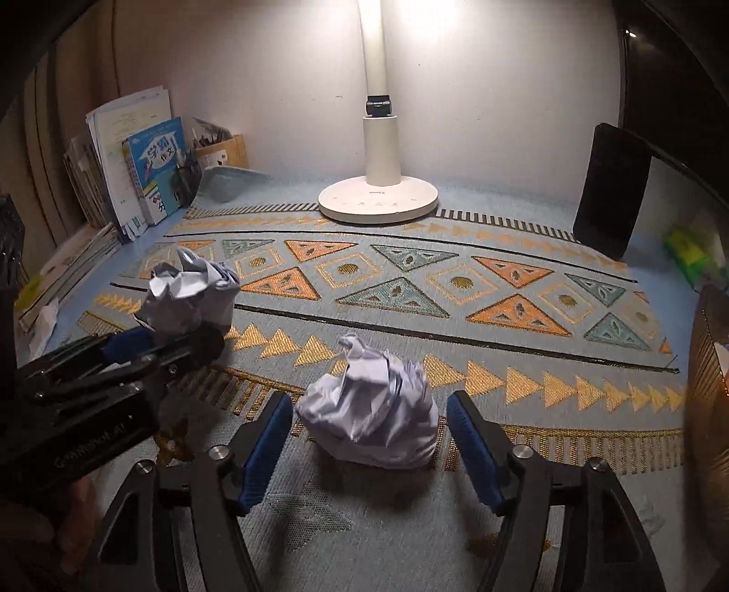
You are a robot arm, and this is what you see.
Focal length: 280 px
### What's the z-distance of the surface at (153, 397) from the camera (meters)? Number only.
0.076

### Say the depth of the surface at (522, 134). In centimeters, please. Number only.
28.9

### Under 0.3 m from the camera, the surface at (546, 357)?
yep

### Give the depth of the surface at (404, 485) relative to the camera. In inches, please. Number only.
4.6

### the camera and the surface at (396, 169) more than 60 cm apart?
nope

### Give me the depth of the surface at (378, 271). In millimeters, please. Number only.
236

